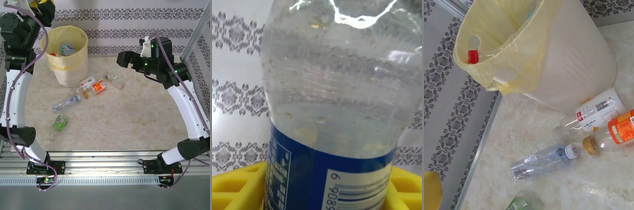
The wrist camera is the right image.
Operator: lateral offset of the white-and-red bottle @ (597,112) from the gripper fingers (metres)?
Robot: right by 0.095 metres
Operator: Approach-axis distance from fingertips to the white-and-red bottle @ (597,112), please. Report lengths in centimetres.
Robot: about 35.5 centimetres
